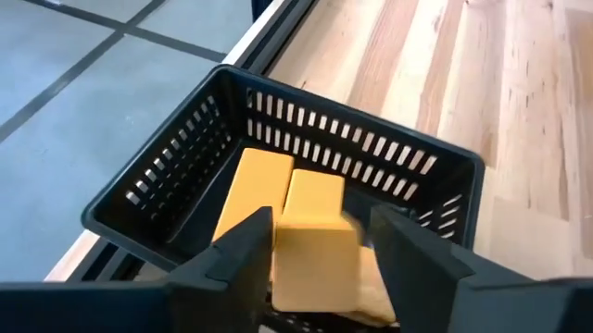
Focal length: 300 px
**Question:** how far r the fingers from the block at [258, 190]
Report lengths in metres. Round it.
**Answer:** 0.06

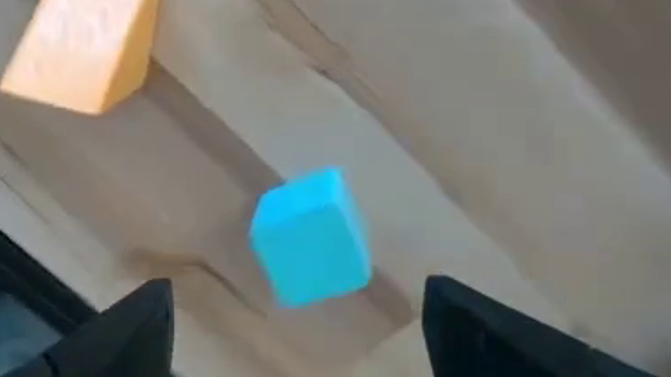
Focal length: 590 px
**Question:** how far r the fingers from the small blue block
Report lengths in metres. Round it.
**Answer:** 0.06

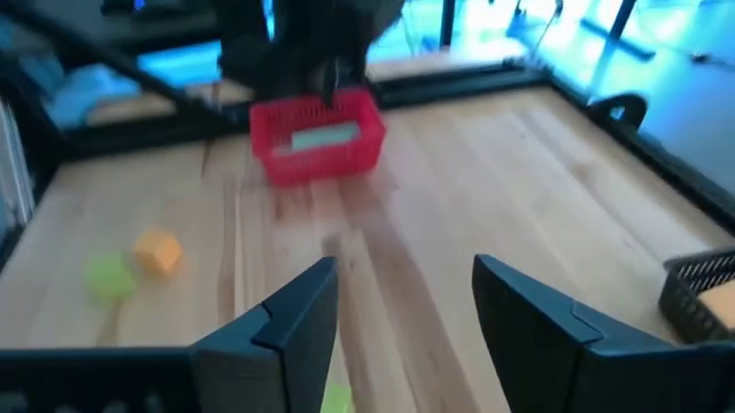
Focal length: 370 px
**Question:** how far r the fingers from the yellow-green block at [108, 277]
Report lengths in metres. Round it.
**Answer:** 0.34

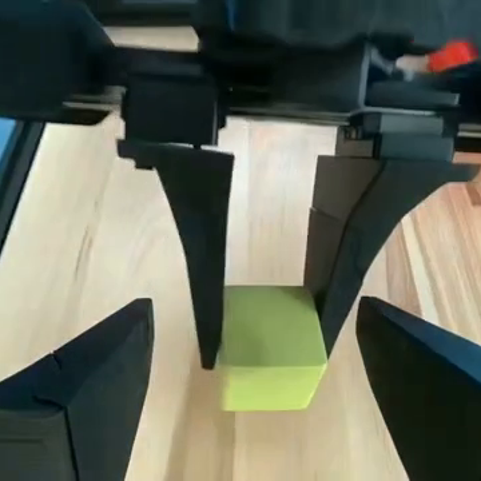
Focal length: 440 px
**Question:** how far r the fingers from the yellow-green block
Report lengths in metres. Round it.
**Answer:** 0.02

